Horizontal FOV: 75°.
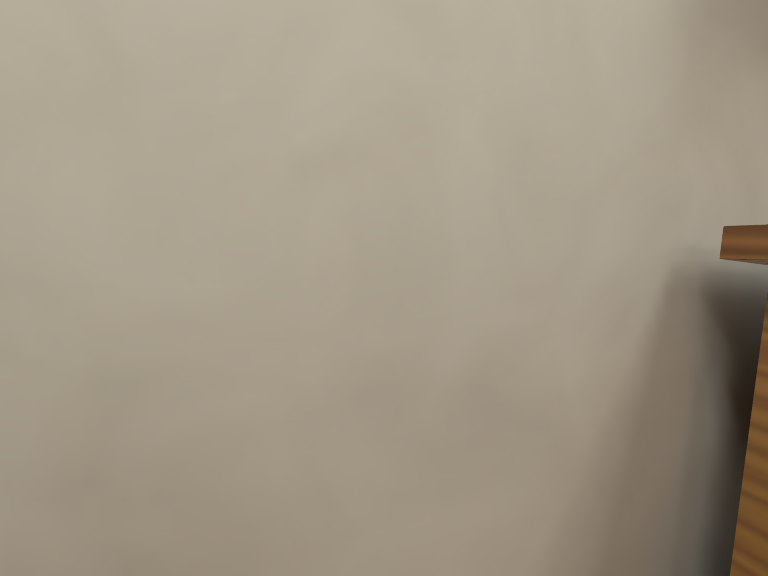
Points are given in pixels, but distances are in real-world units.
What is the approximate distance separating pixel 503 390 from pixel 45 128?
88.4 centimetres

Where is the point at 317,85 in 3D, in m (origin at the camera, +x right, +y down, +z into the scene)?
(-0.109, -0.333, 0.827)

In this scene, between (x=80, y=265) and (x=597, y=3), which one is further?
(x=597, y=3)

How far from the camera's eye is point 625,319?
3.618 feet

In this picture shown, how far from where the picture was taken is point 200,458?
80.9cm

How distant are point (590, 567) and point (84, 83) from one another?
134.1cm

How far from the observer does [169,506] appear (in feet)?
2.62

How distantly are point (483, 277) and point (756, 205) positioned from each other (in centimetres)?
77.9

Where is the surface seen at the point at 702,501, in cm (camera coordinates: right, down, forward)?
(78.6, 52.7, 123.9)

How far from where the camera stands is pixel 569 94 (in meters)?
1.00

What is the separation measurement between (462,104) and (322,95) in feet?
0.86

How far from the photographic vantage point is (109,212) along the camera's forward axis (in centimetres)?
73.6

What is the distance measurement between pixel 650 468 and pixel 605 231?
1.867ft

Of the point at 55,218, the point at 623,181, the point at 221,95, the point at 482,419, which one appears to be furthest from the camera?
the point at 623,181

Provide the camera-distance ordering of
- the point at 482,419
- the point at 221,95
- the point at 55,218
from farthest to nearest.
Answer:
the point at 482,419 > the point at 221,95 > the point at 55,218

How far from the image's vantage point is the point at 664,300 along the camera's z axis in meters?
1.14

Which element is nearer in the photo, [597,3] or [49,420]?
[49,420]

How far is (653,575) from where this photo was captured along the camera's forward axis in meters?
1.20

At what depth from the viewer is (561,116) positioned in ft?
3.28

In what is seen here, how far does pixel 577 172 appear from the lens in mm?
1026

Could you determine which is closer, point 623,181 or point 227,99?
point 227,99

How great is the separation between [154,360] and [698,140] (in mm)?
1210

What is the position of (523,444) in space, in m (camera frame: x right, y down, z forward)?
(0.287, 0.322, 1.033)
